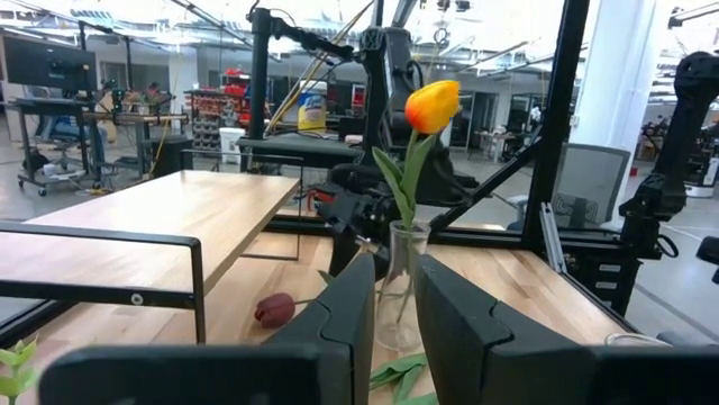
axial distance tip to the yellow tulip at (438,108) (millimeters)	270
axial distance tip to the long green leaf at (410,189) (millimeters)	270
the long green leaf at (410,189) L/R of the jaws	right
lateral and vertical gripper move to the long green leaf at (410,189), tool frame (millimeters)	right by 39, down by 59
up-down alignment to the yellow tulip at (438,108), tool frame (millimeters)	up by 24
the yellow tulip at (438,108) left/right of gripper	right
